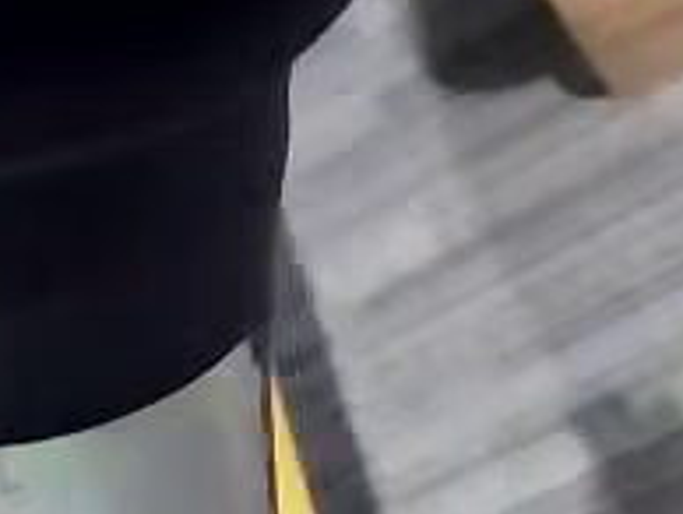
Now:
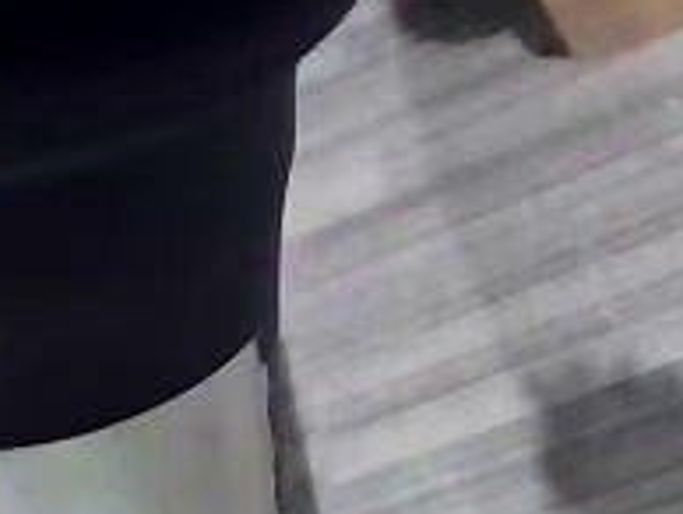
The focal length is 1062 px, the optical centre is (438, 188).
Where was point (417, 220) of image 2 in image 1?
[472, 273]
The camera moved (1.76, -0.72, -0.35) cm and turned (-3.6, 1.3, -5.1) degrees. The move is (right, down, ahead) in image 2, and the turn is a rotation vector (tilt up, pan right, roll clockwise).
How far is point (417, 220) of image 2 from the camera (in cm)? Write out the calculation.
Same point in image 1: (472, 273)
Lens distortion: small
With the camera's turn undone = (472, 273) rotated by (3.6, -1.3, 5.1) degrees = (443, 208)
Disparity in x = 443 - 417 = 26 px
Pixels from centre = 443 - 438 = 5 px
Depth = (focal length * move right - pixels from centre * move ahead) / disparity = (1062 * 1.76 - 5 * (-0.35)) / 26 = (1869.12 - (-1.75)) / 26 = 1870.87 / 26 = 72.0 cm
